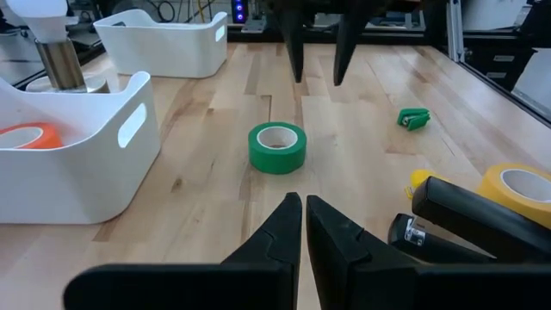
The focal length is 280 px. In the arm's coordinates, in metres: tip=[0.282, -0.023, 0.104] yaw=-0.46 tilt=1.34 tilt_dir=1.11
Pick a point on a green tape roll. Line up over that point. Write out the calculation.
Green tape roll: at (276, 137)
Where the gripper would land: below the picture
Offset right in the picture ≈ -0.010 m
Offset up in the picture ≈ 0.191 m
Picture right, in the arm's axes = (cos(yaw), sin(yaw)) = (cos(-0.46), sin(-0.46)) = (0.896, -0.444)
Picture up, in the arm's axes = (-sin(yaw), cos(yaw)) = (0.444, 0.896)
Move = offset right × picture right + offset up × picture up = -0.010 × (0.896, -0.444) + 0.191 × (0.444, 0.896) = (0.076, 0.176) m
Goal = tip + move = (0.282, -0.023) + (0.076, 0.176) = (0.358, 0.153) m
Distance to move = √(0.076² + 0.176²) = 0.192 m
Lined up already (within 0.02 m)? 0.192 ≥ 0.02, so no
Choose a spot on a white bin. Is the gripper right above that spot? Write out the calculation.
White bin: at (70, 184)
Where the gripper would land: below the picture
Offset right in the picture ≈ -0.155 m
Offset up in the picture ≈ 0.070 m
Picture right, in the arm's axes = (cos(yaw), sin(yaw)) = (cos(-0.46), sin(-0.46)) = (0.896, -0.444)
Picture up, in the arm's axes = (-sin(yaw), cos(yaw)) = (0.444, 0.896)
Move = offset right × picture right + offset up × picture up = -0.155 × (0.896, -0.444) + 0.070 × (0.444, 0.896) = (-0.108, 0.132) m
Goal = tip + move = (0.282, -0.023) + (-0.108, 0.132) = (0.174, 0.109) m
Distance to move = √((-0.108)² + 0.132²) = 0.171 m
Lined up (within 0.02 m)? 0.171 ≥ 0.02, so no
